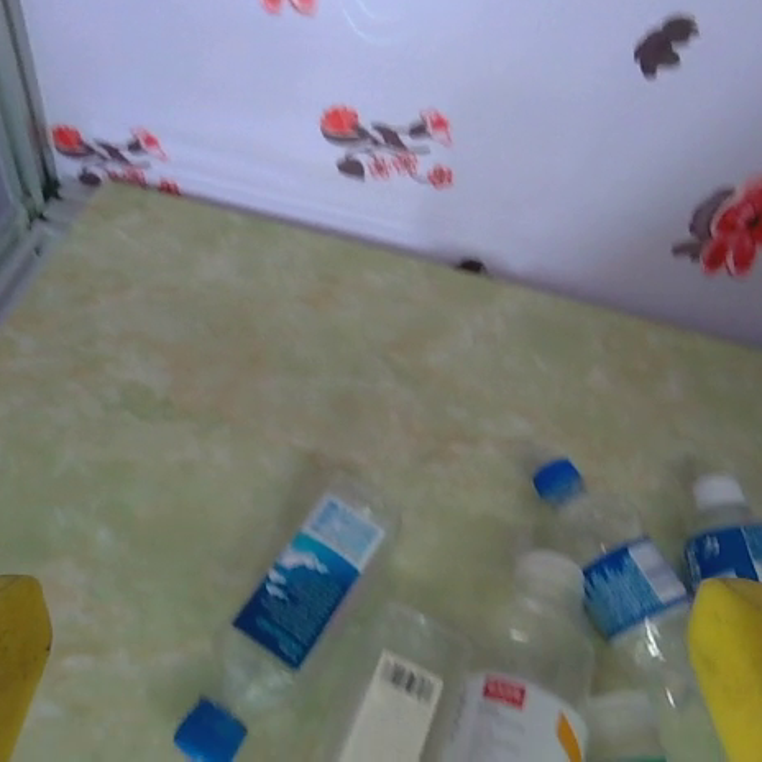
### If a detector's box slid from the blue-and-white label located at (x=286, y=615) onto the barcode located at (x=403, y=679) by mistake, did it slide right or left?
right

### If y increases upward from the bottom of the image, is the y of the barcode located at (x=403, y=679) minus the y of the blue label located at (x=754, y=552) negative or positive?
negative

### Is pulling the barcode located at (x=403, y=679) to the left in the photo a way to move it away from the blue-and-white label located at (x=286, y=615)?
no

